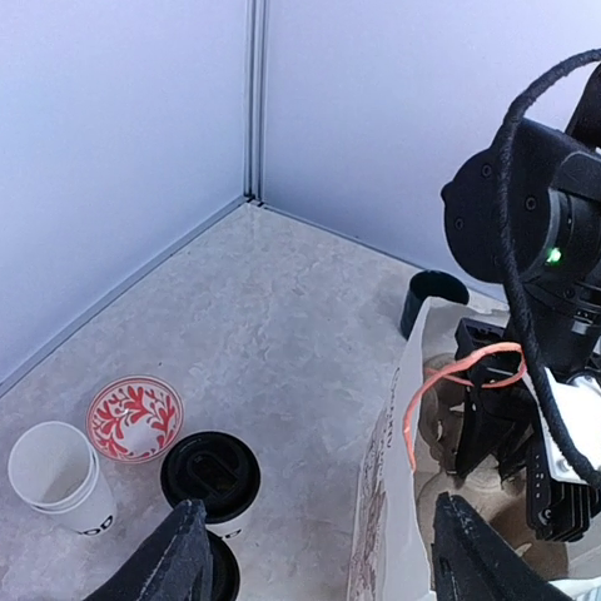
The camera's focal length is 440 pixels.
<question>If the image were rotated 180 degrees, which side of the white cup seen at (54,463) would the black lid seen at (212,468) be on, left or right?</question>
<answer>left</answer>
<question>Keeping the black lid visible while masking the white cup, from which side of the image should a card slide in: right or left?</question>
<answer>left</answer>
